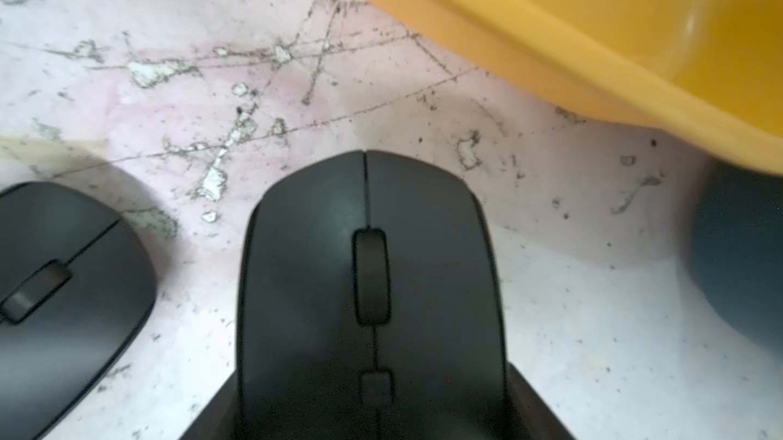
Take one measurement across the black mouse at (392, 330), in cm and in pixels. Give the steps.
Actual size ~ 5.6 cm
Edges: (238, 330), (502, 330)
Apparent size = 502 - 238 = 264 px
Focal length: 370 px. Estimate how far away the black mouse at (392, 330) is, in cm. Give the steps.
Depth = focal length * actual size / apparent size = 370 * 5.6 / 264 = 7.8 cm
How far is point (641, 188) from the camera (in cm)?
13.9
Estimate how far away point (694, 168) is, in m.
0.140
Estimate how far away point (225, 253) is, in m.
0.125
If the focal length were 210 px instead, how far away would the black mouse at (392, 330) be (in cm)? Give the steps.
Depth = focal length * actual size / apparent size = 210 * 5.6 / 264 = 4.5 cm
